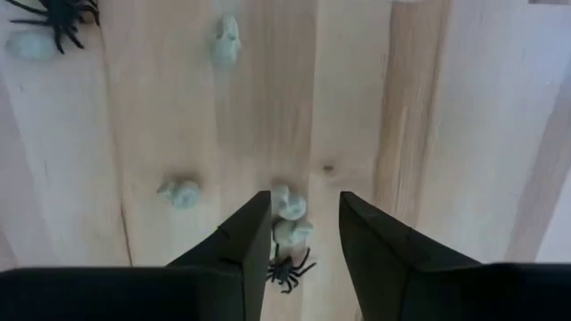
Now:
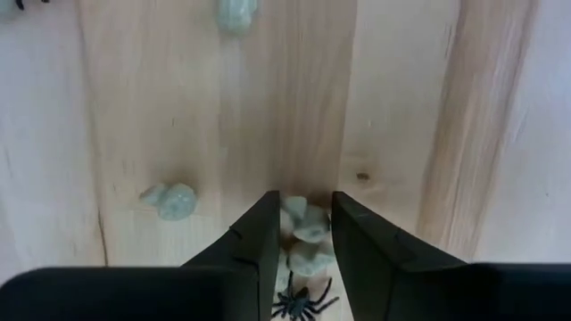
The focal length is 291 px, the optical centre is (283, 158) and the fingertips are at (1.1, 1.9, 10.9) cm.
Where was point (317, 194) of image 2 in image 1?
[295, 183]
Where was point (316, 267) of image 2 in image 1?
[296, 238]
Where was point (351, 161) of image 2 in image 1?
[319, 158]
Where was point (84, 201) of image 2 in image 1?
[108, 197]
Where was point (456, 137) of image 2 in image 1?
[395, 135]
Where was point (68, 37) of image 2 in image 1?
[96, 74]
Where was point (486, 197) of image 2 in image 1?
[421, 180]
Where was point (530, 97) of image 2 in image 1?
[444, 106]
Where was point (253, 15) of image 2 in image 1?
[239, 54]
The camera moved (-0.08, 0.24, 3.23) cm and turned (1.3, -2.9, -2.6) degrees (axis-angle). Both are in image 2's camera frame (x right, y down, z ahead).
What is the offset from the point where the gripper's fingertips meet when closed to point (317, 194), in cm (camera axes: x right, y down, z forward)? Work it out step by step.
Match in image 1: (295, 183)
Lens distortion: small
Without the rotation = (295, 183) rotated by (-1.3, 2.9, 2.6) degrees = (309, 191)
Disparity in x = 309 - 317 = -8 px, too small to triangulate
Depth by eye ~ 10.8 cm
Right of the camera = (x - centre x) * depth / focal length = (317 - 283) * 10.8 / 291 = 1.3 cm
Down from the camera = (y - centre y) * depth / focal length = (194 - 158) * 10.8 / 291 = 1.3 cm
Offset = (right, down, depth) - fingertips = (1.3, 1.3, 10.8) - (1.1, 1.9, 10.9) = (0.2, -0.6, -0.1) cm
Between the fingers? yes
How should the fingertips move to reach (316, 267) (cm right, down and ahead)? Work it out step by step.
Match in image 1: (296, 238)
Lens distortion: small
Without the rotation = (296, 238) rotated by (-1.3, 2.9, 2.6) degrees = (307, 246)
Disparity in y = 246 - 267 = -21 px
Pixels from centre = 246 - 158 = 88 px
Depth = (focal length * move down - pixels from centre * move ahead) / disparity = (291 * 0.24 - 88 * 3.23) / (-21) = (69.84 - 284.24) / (-21) = -214.4 / (-21) = 10.2 cm
Right of the camera = (x - centre x) * depth / focal length = (316 - 283) * 10.2 / 291 = 1.2 cm
Down from the camera = (y - centre y) * depth / focal length = (267 - 158) * 10.2 / 291 = 3.8 cm
Offset = (right, down, depth) - fingertips = (1.2, 3.8, 10.2) - (1.1, 1.9, 10.9) = (0.1, 1.9, -0.7) cm
Between the fingers? maybe
